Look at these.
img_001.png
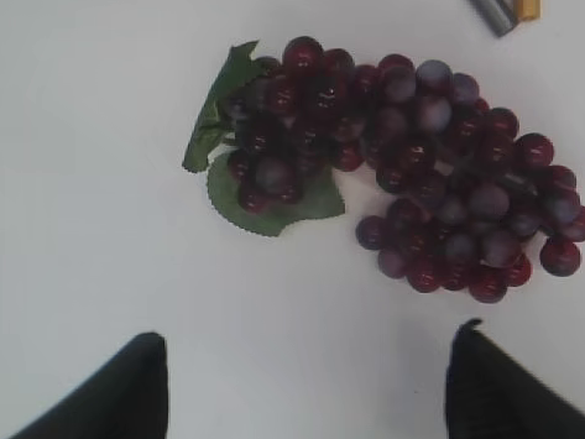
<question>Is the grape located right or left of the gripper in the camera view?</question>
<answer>right</answer>
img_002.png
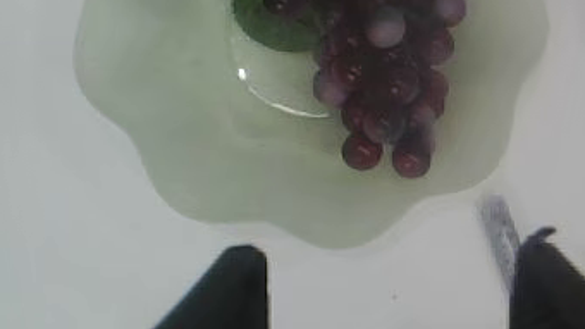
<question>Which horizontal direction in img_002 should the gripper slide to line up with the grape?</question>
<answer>right</answer>
